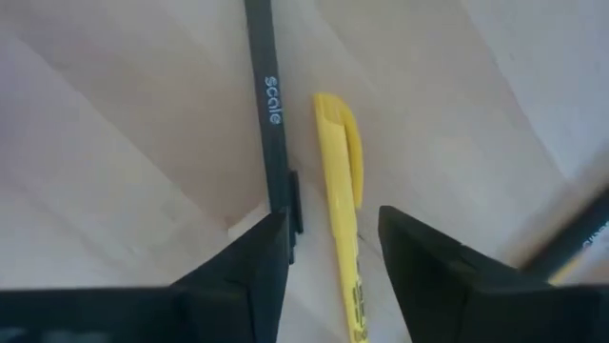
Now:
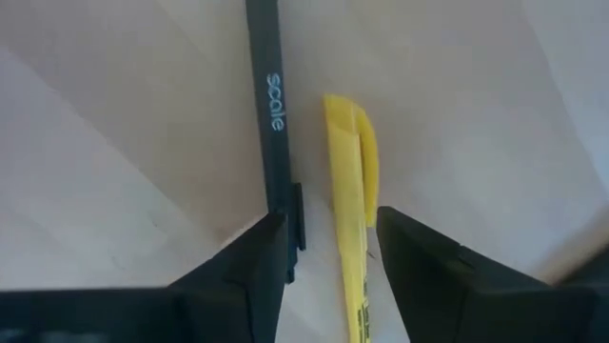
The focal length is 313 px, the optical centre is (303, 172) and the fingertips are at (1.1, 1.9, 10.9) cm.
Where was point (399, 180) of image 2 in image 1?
[383, 168]
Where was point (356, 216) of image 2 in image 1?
[346, 202]
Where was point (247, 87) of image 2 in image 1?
[248, 87]
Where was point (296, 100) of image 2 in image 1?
[290, 98]
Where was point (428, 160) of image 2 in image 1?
[406, 149]
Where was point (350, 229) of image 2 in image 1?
[342, 214]
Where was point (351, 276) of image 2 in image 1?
[345, 257]
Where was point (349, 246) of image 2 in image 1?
[342, 230]
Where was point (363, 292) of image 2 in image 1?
[356, 270]
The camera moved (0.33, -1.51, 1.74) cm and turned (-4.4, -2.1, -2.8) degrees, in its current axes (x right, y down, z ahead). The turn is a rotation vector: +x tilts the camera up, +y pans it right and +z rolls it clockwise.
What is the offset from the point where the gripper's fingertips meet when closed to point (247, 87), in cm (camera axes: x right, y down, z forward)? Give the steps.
In image 1: (248, 87)
Lens distortion: small
With the camera's turn undone = (248, 87) rotated by (4.4, 2.1, 2.8) degrees = (263, 59)
Shift in y = 59 - 87 = -28 px
Pixels from centre = 59 - 172 = -113 px
Depth = (focal length * move down - pixels from centre * move ahead) / shift = (313 * (-1.51) - (-113) * 1.74) / (-28) = (-472.63 - (-196.62)) / (-28) = -276.01 / (-28) = 9.9 cm
Right of the camera = (x - centre x) * depth / focal length = (247 - 303) * 9.9 / 313 = -1.8 cm
Down from the camera = (y - centre y) * depth / focal length = (87 - 172) * 9.9 / 313 = -2.7 cm
From the fingertips = (right, down, depth) - fingertips = (-1.8, -2.7, 9.9) - (1.1, 1.9, 10.9) = (-2.9, -4.6, -1.0) cm
Is that point where the fingertips would close? no
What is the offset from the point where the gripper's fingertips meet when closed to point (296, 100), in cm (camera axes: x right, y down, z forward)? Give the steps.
In image 1: (290, 98)
Lens distortion: small
With the camera's turn undone = (290, 98) rotated by (4.4, 2.1, 2.8) degrees = (306, 72)
Shift in y = 72 - 100 = -28 px
Pixels from centre = 72 - 172 = -100 px
Depth = (focal length * move down - pixels from centre * move ahead) / shift = (313 * (-1.51) - (-100) * 1.74) / (-28) = (-472.63 - (-174)) / (-28) = -298.63 / (-28) = 10.7 cm
Right of the camera = (x - centre x) * depth / focal length = (296 - 303) * 10.7 / 313 = -0.2 cm
Down from the camera = (y - centre y) * depth / focal length = (100 - 172) * 10.7 / 313 = -2.5 cm
From the fingertips = (right, down, depth) - fingertips = (-0.2, -2.5, 10.7) - (1.1, 1.9, 10.9) = (-1.3, -4.4, -0.2) cm
Is that point where the fingertips would close? no
